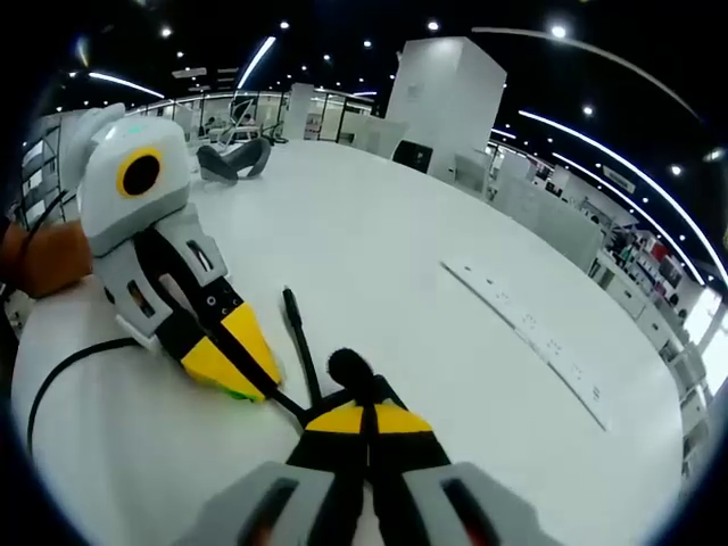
What distance separates the point at (183, 170) from the camera, in meters? -> around 0.098 meters
Please verify whether the lens is less than 9.1 meters from the point at (504, 141). Yes or no? -> yes
What's the range from the camera to the point at (225, 327), in meters? -> around 0.110 meters
camera to the point at (471, 264) distance pls
Answer in meters. -> around 0.308 meters
How far would I have to move to get from the point at (471, 264) to the point at (507, 141) in a straight line, in meters? -> around 6.153 meters
